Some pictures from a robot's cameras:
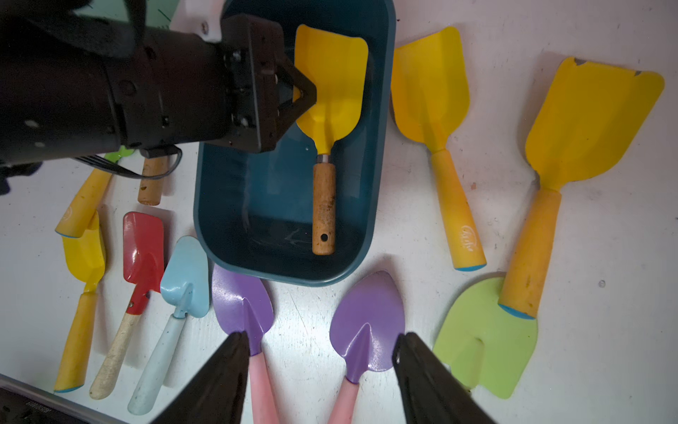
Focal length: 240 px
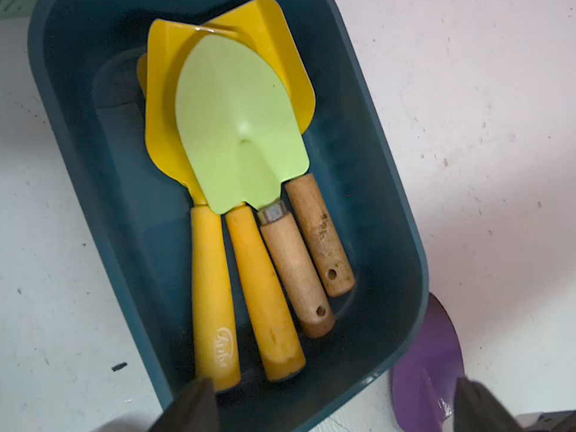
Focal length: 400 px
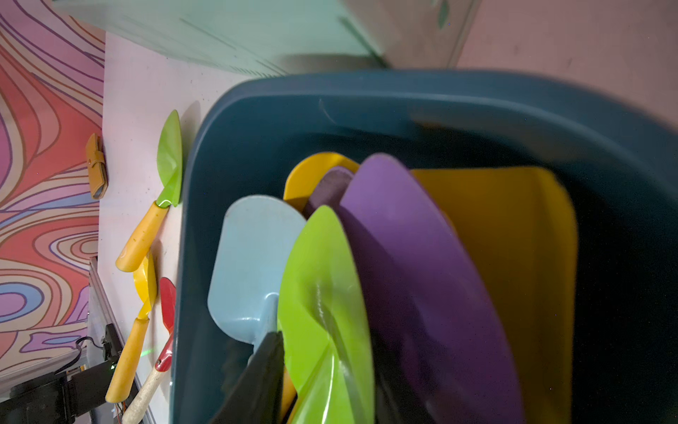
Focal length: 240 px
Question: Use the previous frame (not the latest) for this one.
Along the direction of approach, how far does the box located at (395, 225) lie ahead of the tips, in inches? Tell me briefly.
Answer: Roughly 6.2 inches ahead of the tips.

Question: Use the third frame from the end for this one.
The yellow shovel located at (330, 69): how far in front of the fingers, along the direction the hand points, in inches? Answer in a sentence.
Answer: That'd be 7.8 inches.

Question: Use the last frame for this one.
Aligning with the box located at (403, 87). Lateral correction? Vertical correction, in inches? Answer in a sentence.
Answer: It needs 0.6 inches right and 3.4 inches up.

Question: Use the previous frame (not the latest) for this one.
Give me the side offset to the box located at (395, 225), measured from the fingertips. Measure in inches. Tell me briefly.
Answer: 1.7 inches right, roughly.

